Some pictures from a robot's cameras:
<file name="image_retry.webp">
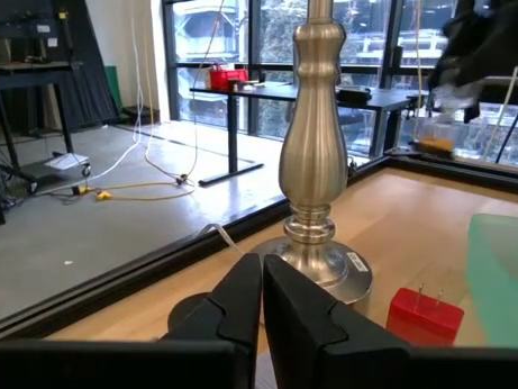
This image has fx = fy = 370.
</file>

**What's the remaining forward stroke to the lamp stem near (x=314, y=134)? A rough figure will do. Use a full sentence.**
To be level with the lamp stem near (x=314, y=134), the gripper must still advance 201 millimeters.

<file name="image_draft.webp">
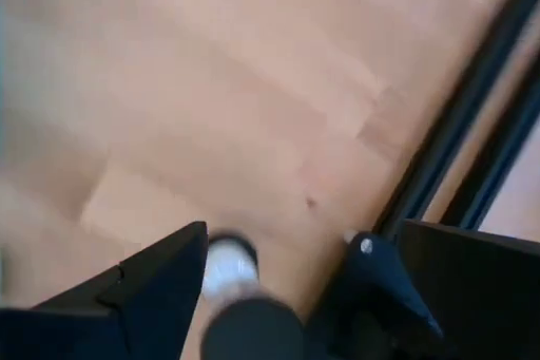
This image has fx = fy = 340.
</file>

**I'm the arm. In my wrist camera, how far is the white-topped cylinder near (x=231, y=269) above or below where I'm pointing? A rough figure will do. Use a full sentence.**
Viewed through the wrist-mounted camera, the white-topped cylinder near (x=231, y=269) is displaced vertically from the gripper's boresight by 67 millimeters down.

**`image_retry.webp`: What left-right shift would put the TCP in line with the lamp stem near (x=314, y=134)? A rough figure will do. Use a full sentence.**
The left-right offset of the lamp stem near (x=314, y=134) with respect to the end effector is 61 millimeters to the right.

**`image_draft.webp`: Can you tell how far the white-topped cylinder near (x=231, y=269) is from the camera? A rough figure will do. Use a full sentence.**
Seen from the camera, the white-topped cylinder near (x=231, y=269) lies at a depth of 205 millimeters.

